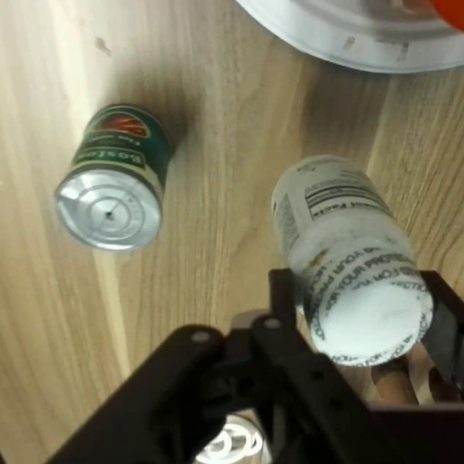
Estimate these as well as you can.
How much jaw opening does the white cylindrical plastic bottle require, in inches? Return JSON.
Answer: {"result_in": 1.6}
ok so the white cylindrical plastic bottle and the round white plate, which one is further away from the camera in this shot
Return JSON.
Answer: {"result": "round white plate"}
